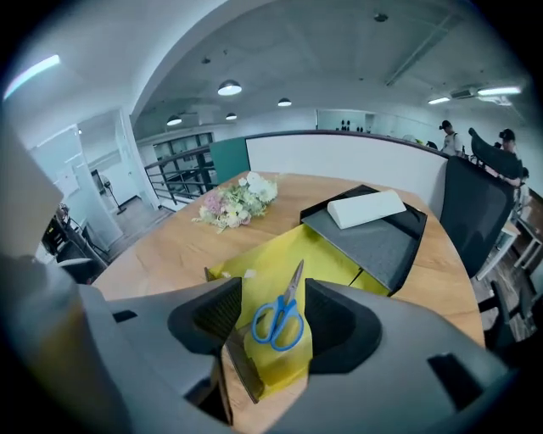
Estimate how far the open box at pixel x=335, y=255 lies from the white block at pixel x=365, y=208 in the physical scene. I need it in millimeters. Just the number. 109
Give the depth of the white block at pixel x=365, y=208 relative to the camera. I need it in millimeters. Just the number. 211
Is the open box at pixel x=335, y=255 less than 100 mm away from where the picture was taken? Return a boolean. false
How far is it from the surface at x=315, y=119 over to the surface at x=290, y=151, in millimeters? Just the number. 4892
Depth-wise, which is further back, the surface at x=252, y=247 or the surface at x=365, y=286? surface at x=252, y=247
